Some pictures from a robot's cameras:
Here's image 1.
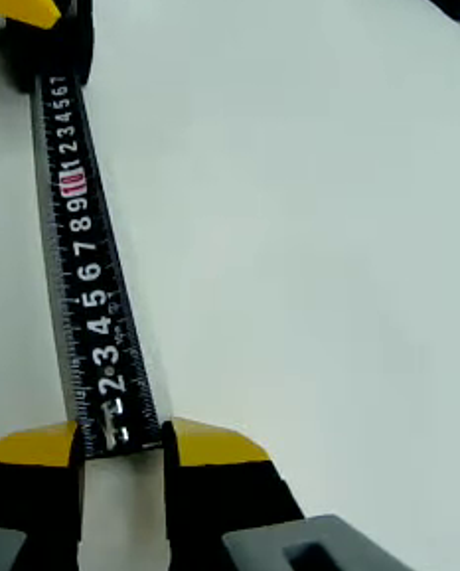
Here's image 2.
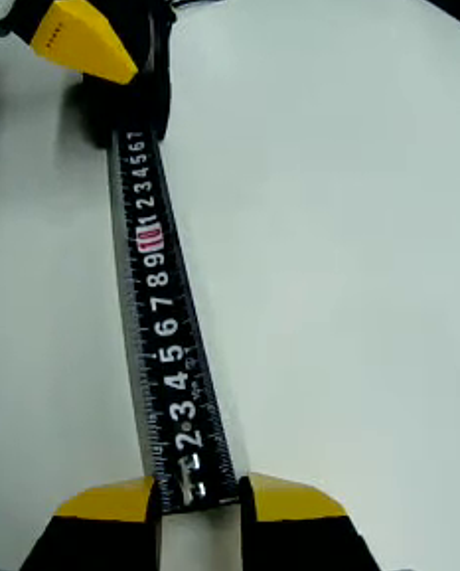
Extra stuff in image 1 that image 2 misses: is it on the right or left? Right
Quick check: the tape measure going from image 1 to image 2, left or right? Right
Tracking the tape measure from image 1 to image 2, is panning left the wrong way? Yes
